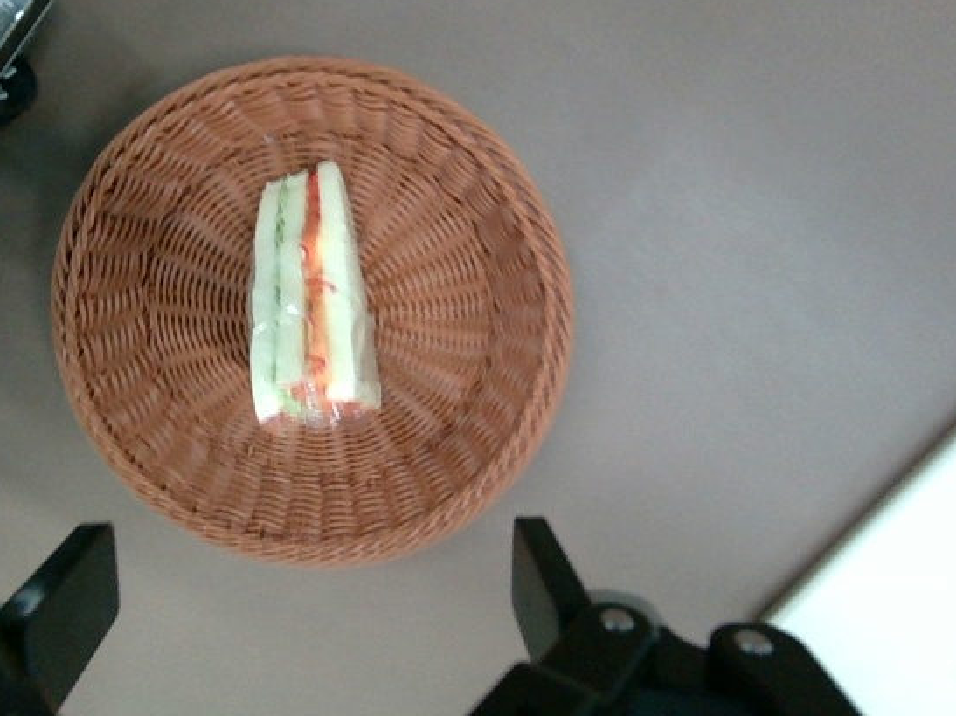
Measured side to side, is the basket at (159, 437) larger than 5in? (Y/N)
Y

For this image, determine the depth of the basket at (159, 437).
41.6cm

